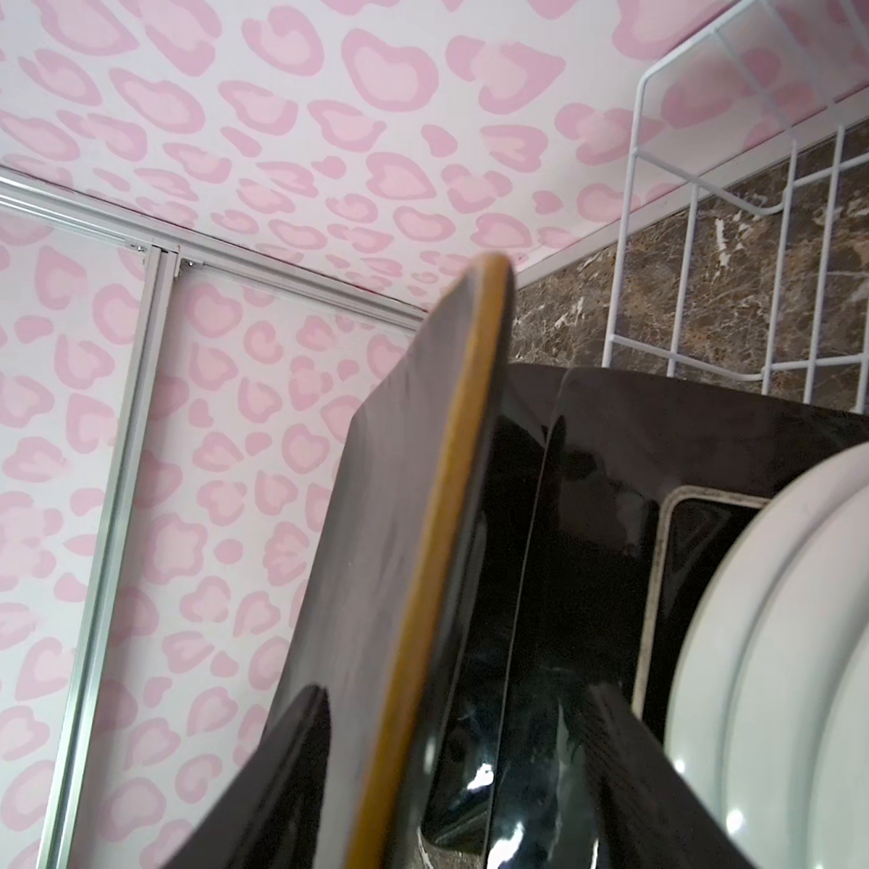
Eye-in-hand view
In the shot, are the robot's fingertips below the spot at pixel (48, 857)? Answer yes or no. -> No
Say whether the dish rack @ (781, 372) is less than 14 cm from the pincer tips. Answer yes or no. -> No
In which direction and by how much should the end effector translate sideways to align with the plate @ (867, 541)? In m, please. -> 0.120 right
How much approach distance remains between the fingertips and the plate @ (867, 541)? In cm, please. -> 5.2
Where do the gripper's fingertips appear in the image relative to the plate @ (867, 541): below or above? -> Below
